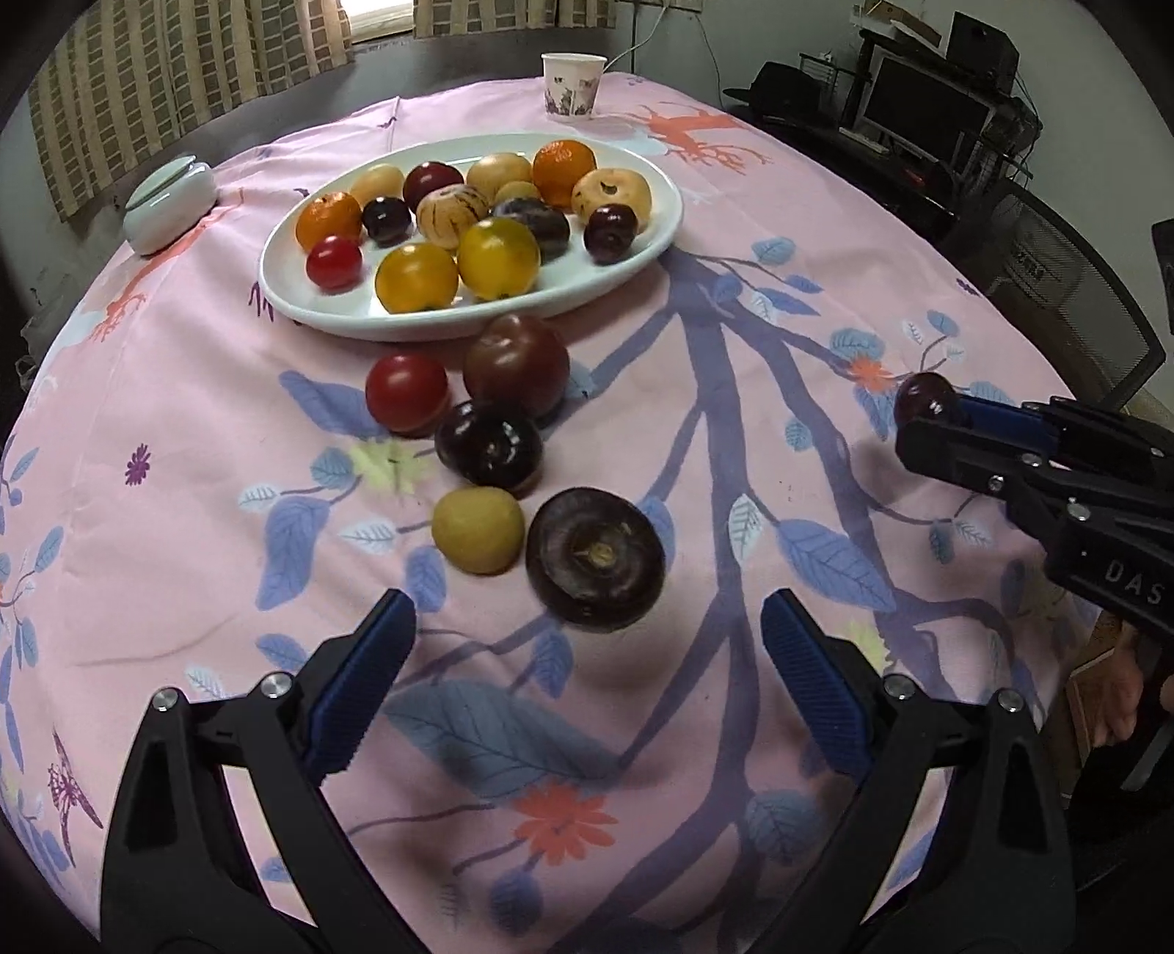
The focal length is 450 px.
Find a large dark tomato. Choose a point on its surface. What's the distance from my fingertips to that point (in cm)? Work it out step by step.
Where the fingertips would meet: at (585, 582), depth ≈ 13.1 cm
Large dark tomato: at (516, 365), depth ≈ 15.1 cm
Ahead = object depth − fingertip depth = 15.1 − 13.1 = 2.0 cm
Right of the fingertips ≈ -2.4 cm
Down from the fingertips ≈ -6.9 cm
Straight-line distance = √(ahead² + right² + down²) = √(2.0² + (-2.4)² + (-6.9)²) = 7.6 cm
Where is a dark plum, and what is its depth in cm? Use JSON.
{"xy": [925, 395], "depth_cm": 11.9}
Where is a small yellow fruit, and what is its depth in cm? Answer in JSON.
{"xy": [478, 528], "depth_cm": 12.6}
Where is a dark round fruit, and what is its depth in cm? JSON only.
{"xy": [595, 559], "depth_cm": 12.5}
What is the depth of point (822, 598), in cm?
13.8
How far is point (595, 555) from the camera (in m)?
0.125
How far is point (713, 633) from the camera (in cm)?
13.2
